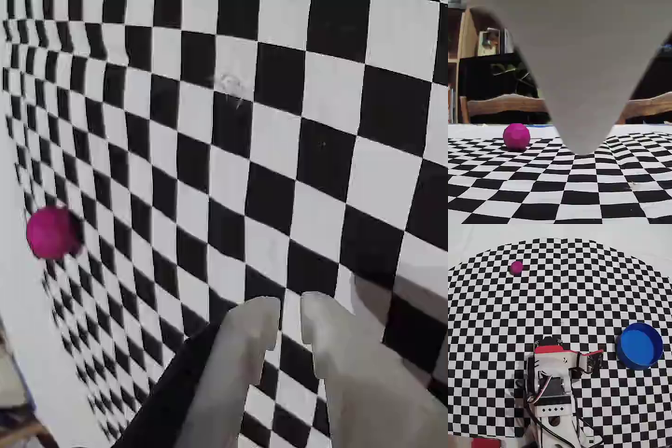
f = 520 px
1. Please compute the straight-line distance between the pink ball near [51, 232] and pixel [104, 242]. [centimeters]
around 3.9 cm
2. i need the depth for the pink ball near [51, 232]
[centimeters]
around 29.2 cm
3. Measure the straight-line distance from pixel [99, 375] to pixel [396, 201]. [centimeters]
around 30.9 cm
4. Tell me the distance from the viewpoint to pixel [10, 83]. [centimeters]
around 34.1 cm
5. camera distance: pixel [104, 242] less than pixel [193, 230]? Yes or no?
no
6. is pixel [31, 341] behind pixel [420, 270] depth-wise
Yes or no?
yes
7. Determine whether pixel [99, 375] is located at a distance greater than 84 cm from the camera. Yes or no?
no
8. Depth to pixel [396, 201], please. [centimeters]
around 12.8 cm
